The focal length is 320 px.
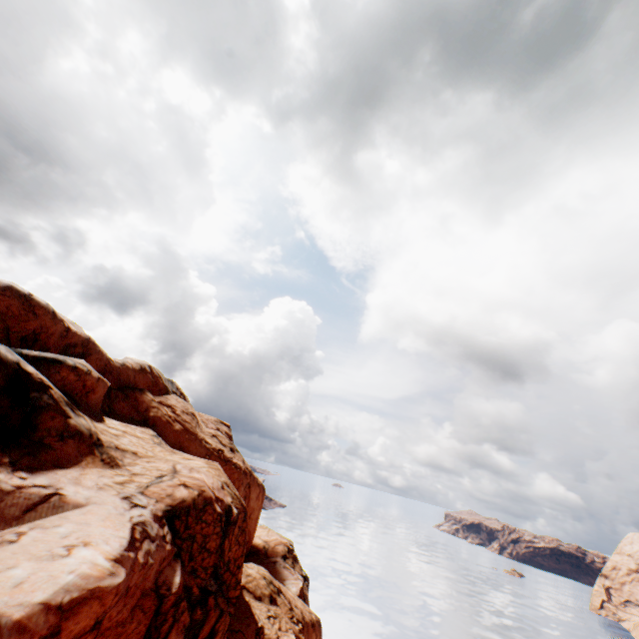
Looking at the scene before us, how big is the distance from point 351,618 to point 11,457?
73.5 meters

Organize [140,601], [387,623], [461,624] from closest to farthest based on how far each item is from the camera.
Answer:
[140,601], [387,623], [461,624]

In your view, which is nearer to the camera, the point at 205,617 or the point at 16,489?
the point at 16,489

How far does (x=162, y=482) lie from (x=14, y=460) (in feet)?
21.0

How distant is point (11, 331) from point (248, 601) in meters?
23.2

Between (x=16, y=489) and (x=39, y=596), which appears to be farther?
(x=16, y=489)

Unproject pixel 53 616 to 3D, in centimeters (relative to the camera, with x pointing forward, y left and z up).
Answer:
(909, 757, -845)

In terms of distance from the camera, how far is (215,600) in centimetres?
1495

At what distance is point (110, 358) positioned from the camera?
26922 millimetres

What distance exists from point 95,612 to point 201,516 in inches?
267

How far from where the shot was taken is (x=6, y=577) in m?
9.66

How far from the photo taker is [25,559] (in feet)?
34.2

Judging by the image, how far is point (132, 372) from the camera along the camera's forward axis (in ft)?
95.5

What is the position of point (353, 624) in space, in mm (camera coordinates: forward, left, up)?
(59750, -6442, -57043)

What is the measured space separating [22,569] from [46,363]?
12.2 meters

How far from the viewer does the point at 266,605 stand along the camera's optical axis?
22.4 m

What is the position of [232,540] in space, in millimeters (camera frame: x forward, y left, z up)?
(18781, 5135, -13000)

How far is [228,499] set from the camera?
64.5 ft

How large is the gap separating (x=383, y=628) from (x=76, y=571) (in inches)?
2944

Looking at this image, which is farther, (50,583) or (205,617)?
(205,617)

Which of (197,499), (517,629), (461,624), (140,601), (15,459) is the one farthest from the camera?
(517,629)

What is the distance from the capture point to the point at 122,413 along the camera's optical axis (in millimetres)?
25484

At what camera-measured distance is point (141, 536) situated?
511 inches
